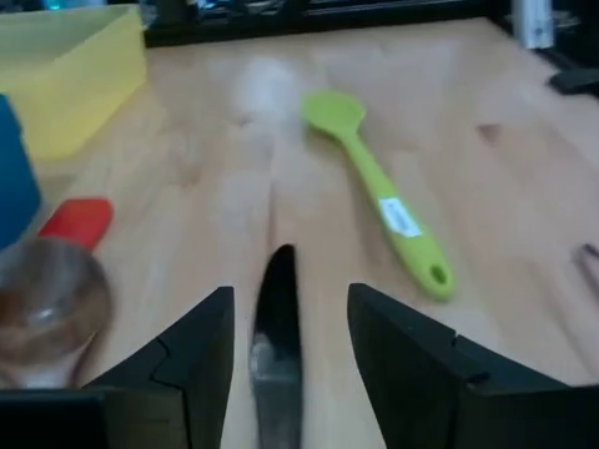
Q1. If the knife at (276, 354) and the green spoon at (335, 112) swapped places, would the knife at (276, 354) end up farther from the camera than it is now?
A1. Yes.

Q2. Suppose a person claims the green spoon at (335, 112) is farther from the lens than the knife at (276, 354). Is that person wrong or right?
A2. Right.

Q3. When packing items in order from the camera's right side to its left side, would the gripper be packed after the green spoon at (335, 112)?
A3. Yes.

